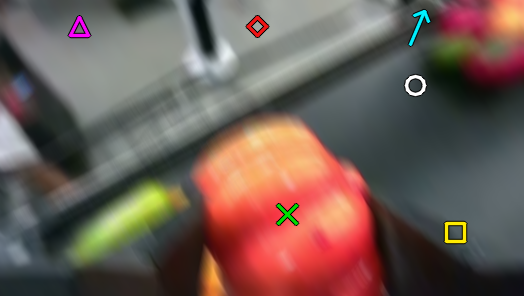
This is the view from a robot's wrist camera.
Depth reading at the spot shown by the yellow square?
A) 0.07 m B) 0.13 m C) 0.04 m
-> A
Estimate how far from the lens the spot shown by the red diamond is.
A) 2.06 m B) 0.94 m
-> A
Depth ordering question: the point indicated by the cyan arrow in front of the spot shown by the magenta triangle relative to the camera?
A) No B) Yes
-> B
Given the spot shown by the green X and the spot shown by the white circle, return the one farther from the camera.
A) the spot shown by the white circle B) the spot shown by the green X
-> A
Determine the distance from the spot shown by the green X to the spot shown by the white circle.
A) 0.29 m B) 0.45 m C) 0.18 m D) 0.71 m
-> B
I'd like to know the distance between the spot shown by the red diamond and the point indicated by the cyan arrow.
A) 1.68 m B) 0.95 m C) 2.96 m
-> A
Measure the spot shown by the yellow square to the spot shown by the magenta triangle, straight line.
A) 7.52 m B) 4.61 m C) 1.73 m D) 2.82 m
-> D
